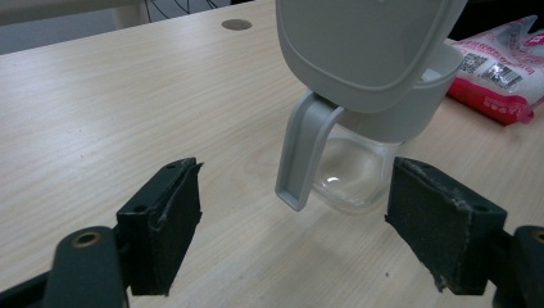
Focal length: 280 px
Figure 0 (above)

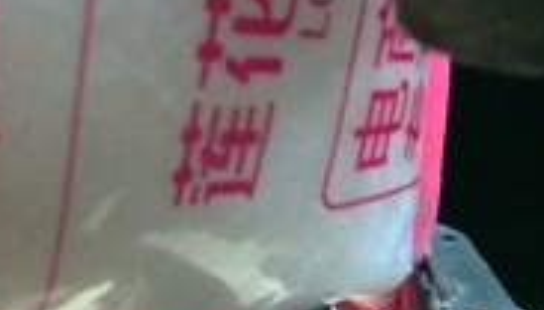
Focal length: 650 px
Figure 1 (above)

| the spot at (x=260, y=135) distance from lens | 62 millimeters |
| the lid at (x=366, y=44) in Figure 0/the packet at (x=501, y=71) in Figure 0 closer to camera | the lid |
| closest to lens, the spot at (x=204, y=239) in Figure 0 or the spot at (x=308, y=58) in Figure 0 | the spot at (x=308, y=58) in Figure 0 |
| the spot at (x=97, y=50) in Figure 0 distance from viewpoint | 355 millimeters |
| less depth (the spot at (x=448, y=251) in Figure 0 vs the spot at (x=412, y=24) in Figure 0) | the spot at (x=448, y=251) in Figure 0 |
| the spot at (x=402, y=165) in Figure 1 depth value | 73 millimeters |
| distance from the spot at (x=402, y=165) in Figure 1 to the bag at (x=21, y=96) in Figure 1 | 41 millimeters |
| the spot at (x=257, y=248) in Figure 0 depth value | 177 millimeters |
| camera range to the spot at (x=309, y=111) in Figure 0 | 142 millimeters |
